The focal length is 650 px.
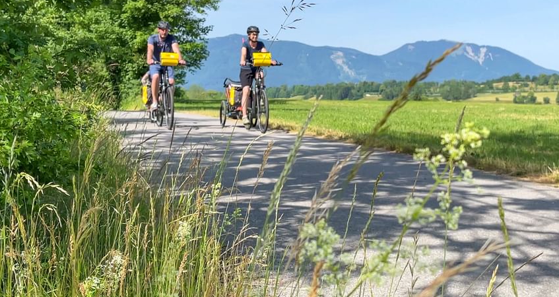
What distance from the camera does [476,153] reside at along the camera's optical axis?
9376mm

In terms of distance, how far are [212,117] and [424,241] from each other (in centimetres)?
1599

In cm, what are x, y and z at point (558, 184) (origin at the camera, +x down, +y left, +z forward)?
(40, -310, 724)

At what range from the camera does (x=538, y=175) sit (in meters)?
7.66

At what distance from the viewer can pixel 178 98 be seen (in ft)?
167

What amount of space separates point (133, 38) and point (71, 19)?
35780 millimetres

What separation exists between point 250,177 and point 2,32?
4.17m

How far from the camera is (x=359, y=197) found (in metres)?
6.16

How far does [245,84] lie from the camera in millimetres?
13578

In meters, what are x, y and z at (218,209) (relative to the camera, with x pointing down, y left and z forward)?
(0.51, 0.51, 5.40)

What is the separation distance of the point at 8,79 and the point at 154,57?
399 inches

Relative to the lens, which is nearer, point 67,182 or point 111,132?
point 67,182

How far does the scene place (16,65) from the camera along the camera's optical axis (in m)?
3.44

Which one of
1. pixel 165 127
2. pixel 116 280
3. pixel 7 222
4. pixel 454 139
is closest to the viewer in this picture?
pixel 454 139

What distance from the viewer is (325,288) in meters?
3.35

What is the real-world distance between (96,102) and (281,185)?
7696 mm

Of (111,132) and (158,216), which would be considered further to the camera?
(111,132)

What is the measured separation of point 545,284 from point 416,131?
1123 cm

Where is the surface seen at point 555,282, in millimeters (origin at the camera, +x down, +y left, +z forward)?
(791, -1631, 3864)

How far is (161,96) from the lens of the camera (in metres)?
13.7

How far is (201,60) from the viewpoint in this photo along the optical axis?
145ft

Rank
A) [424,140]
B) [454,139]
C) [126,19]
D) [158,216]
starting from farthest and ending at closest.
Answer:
[126,19]
[424,140]
[158,216]
[454,139]

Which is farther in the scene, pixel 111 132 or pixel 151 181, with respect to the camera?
pixel 111 132
